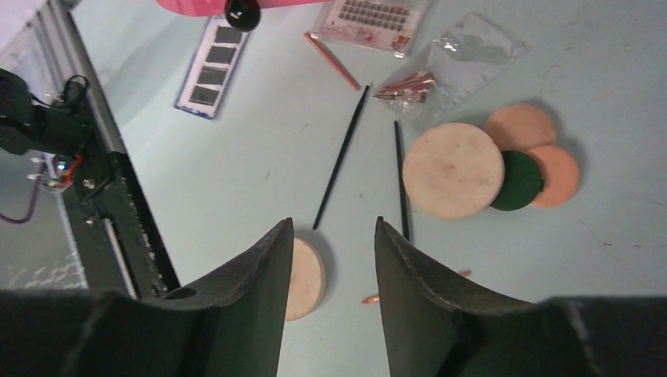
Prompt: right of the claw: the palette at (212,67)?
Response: No.

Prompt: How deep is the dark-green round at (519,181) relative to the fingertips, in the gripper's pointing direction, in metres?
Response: ~0.102 metres.

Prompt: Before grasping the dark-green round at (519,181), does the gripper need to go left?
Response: No.

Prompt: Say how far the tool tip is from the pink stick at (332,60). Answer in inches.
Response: ~11.3 inches.

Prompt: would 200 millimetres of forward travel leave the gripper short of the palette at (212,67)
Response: Yes.

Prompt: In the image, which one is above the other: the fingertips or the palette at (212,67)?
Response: The palette at (212,67).

